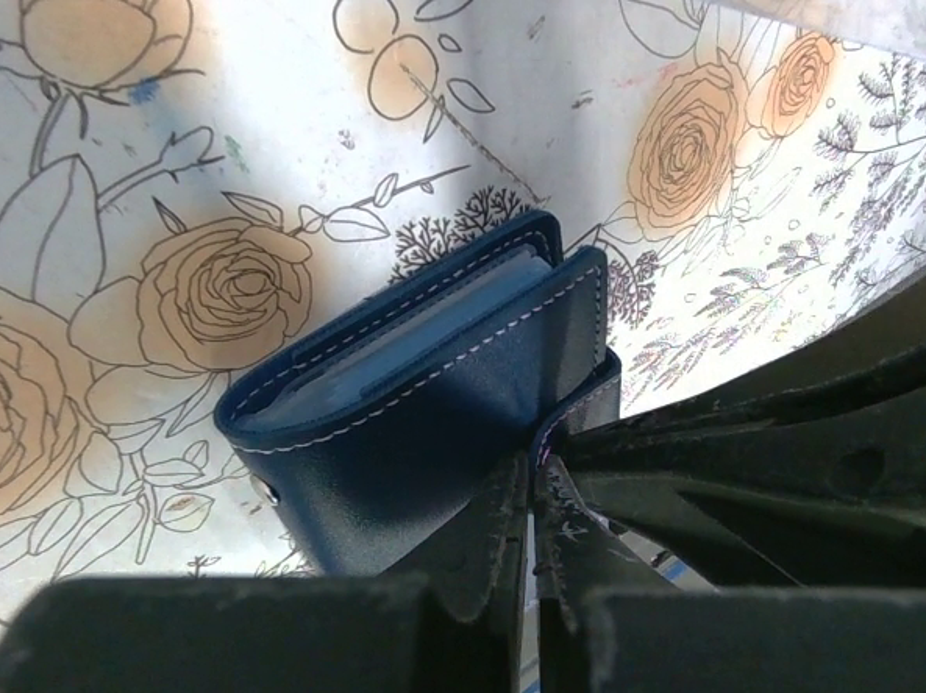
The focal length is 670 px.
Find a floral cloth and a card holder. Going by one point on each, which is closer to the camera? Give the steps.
Floral cloth: pixel (172, 170), depth ≈ 8.8 cm
Card holder: pixel (370, 422), depth ≈ 11.4 cm
Comparison: 8.8 < 11.4
Answer: floral cloth
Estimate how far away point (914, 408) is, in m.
0.09
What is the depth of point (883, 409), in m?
0.09
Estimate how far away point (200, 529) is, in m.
0.12
